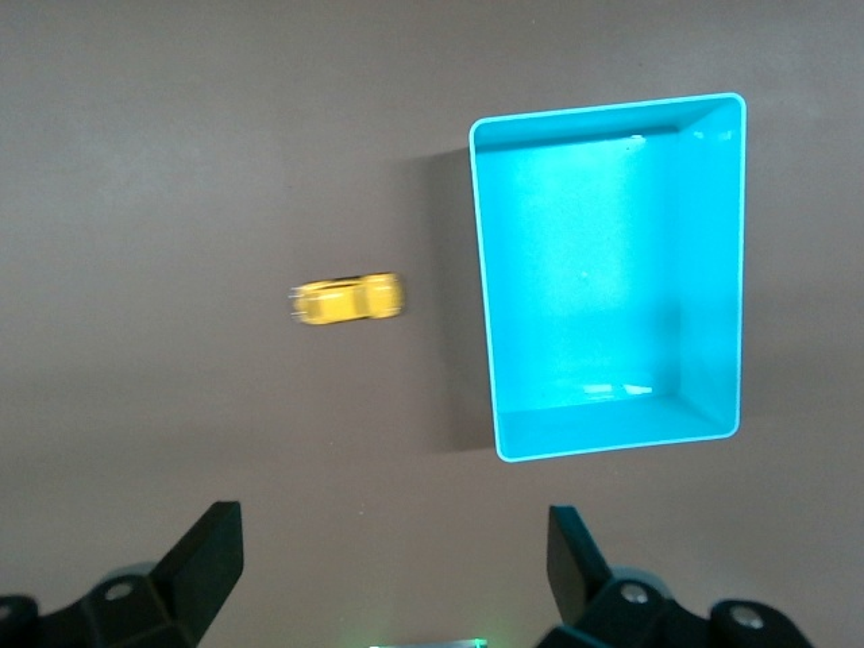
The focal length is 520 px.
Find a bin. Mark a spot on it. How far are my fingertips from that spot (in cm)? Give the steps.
Where the fingertips would meet: pixel (400, 516), depth ≈ 16.4 cm
Bin: pixel (608, 278), depth ≈ 58.0 cm
Ahead = object depth - fingertip depth = 58.0 - 16.4 = 41.6 cm
Right of the fingertips ≈ 20.3 cm
Down from the fingertips ≈ -11.2 cm
Straight-line distance = √(ahead² + right² + down²) = √(41.6² + 20.3² + (-11.2)²) = 47.6 cm
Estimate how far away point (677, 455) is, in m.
0.627
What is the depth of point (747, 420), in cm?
61.9
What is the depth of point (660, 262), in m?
0.577
